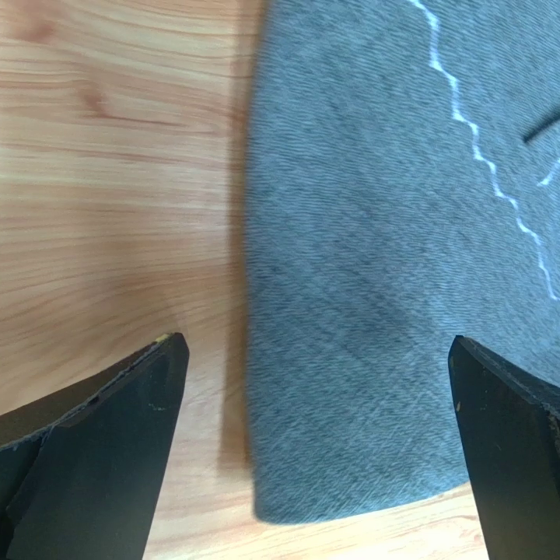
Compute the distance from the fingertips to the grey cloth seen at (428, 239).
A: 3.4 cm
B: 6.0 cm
B: 6.0 cm
